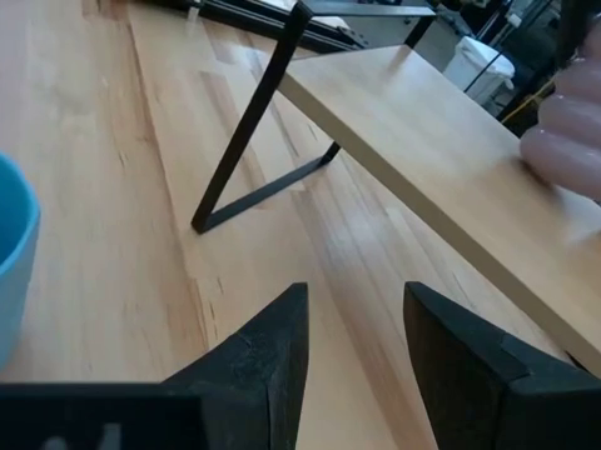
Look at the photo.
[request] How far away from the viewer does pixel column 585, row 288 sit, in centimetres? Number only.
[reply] 21.9
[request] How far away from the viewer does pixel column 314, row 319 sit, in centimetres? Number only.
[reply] 30.9
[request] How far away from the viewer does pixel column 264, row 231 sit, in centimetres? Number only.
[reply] 34.5
